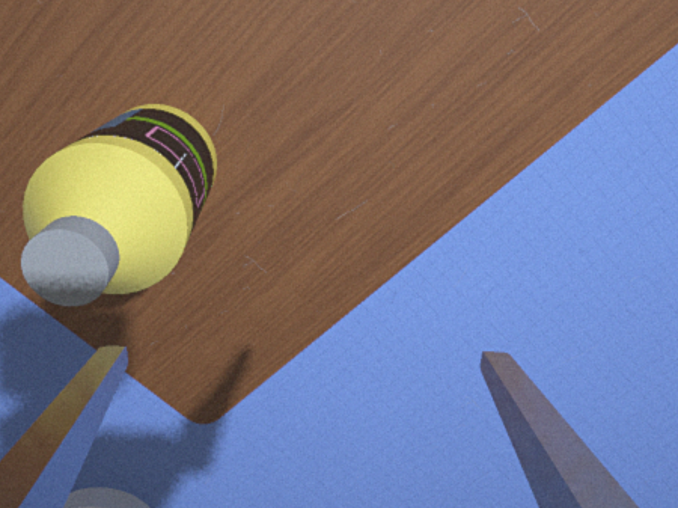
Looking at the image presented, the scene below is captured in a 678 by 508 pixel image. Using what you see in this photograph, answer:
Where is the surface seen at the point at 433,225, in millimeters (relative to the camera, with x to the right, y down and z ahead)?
(59, -19, 342)

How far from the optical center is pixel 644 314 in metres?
0.385

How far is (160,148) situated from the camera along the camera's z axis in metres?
0.227

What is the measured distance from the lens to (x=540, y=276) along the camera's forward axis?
0.365 meters

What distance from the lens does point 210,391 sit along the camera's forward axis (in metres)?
0.382

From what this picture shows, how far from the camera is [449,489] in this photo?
0.441 m

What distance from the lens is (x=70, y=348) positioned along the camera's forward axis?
0.358 m

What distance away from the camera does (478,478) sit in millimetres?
438

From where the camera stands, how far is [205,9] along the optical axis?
10.82 inches

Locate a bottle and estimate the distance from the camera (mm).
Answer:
[116, 205], 195 mm

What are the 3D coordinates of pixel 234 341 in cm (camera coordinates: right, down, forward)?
(-7.4, 6.0, 36.6)
